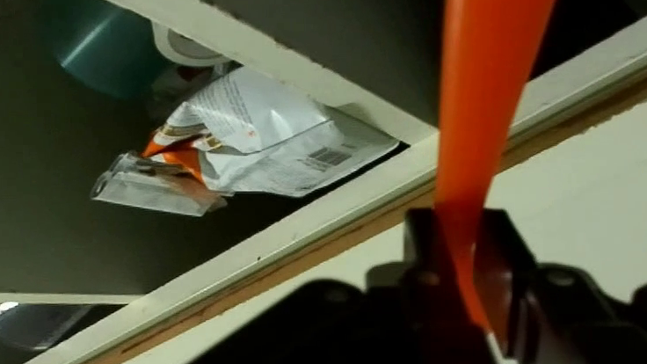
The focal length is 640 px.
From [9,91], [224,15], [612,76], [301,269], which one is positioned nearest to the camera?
[224,15]

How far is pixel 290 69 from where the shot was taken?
290 mm

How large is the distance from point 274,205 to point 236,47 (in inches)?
12.04

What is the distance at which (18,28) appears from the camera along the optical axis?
0.493 meters

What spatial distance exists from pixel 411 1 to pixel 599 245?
0.758 ft

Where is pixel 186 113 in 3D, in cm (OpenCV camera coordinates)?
(-7.9, -4.0, 37.7)

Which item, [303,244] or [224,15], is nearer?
[224,15]

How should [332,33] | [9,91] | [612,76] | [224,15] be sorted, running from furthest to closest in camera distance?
[9,91]
[612,76]
[332,33]
[224,15]

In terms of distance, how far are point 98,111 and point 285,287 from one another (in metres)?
0.221

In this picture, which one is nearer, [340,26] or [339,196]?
[340,26]

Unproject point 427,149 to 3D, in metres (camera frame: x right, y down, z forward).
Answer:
(0.066, -0.020, 0.406)

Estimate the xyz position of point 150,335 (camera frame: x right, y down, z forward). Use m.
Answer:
(-0.140, 0.125, 0.527)

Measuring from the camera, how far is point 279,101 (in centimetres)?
34.2

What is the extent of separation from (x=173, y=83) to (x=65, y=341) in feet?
0.871

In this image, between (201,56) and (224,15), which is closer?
(224,15)

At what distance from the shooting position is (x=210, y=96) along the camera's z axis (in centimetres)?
36.1

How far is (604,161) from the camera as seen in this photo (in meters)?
0.364

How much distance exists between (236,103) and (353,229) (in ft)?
0.414

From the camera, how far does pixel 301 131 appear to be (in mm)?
345

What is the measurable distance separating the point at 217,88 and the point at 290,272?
14.9 cm

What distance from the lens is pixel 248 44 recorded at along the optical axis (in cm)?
26.5

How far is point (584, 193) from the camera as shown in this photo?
0.380m

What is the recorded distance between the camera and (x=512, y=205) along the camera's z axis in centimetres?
38.8
